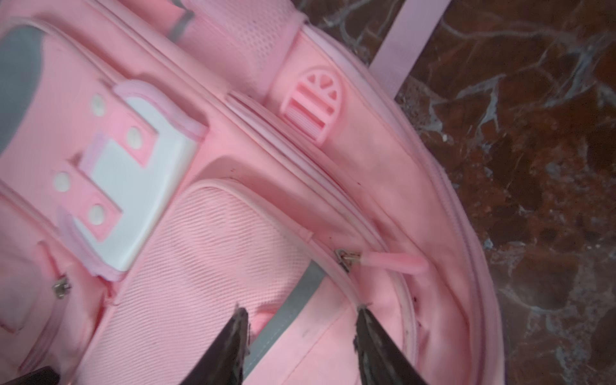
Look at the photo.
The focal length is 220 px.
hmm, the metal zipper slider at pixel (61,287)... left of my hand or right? left
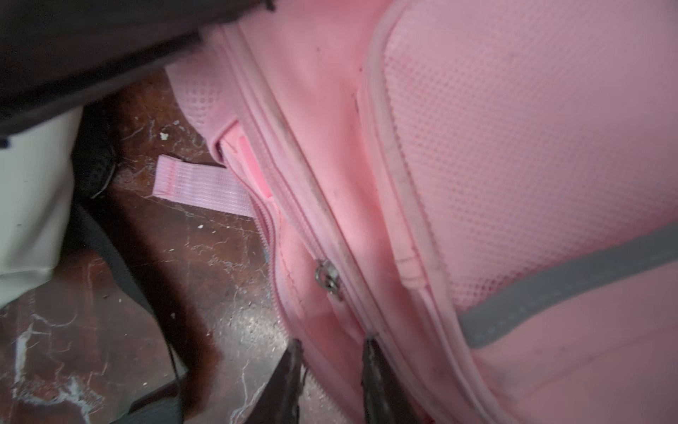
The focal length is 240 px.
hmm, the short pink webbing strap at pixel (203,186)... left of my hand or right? left
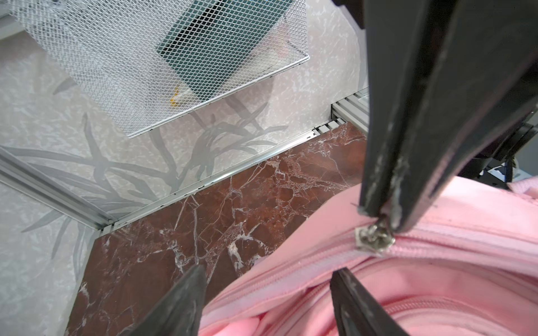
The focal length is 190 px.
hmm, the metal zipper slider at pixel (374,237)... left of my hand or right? right
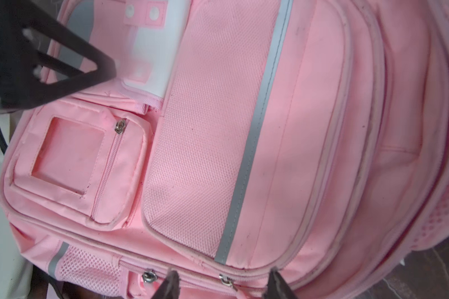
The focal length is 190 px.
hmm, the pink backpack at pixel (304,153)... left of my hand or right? right
